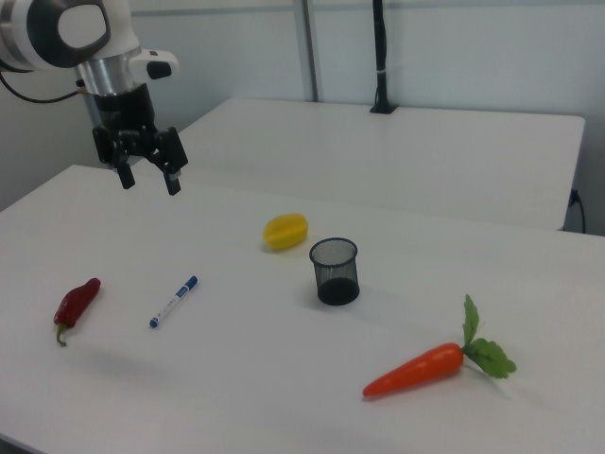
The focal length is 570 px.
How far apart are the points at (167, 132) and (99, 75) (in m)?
0.12
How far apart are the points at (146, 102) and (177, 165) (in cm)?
9.8
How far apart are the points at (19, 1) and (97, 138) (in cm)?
25.5
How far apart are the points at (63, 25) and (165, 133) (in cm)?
20.2
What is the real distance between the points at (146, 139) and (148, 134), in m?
0.01
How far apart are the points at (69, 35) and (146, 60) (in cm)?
12.5
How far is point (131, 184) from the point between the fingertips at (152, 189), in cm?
4.4
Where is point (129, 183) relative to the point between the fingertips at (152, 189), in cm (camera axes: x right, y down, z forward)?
-4.0, -1.2, 1.6
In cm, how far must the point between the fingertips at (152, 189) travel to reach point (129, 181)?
4.5
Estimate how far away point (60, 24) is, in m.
0.66
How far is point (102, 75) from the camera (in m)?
0.76
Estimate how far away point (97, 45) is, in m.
0.71
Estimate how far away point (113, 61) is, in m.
0.76
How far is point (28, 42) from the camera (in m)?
0.65
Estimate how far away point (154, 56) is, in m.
0.79
